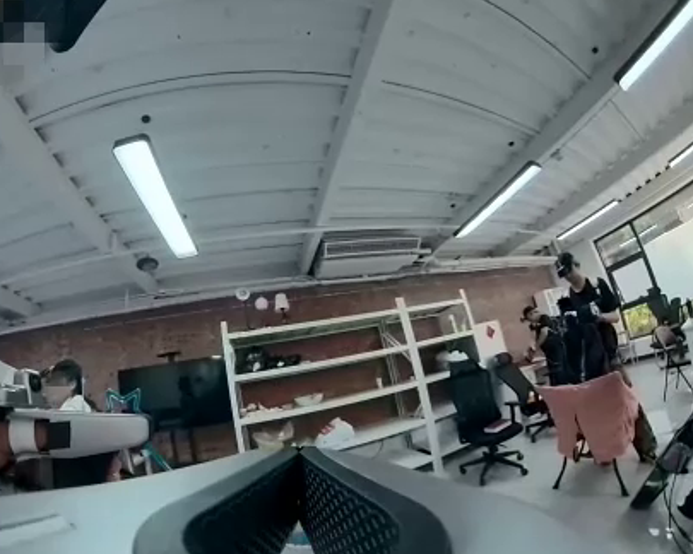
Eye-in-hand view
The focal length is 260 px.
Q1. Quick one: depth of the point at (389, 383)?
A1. 3.13 meters

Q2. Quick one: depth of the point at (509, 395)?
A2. 2.97 meters

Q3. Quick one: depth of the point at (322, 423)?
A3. 2.66 meters

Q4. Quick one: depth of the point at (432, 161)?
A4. 2.36 meters

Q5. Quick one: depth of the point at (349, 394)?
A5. 2.94 meters

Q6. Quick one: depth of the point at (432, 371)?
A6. 3.29 meters

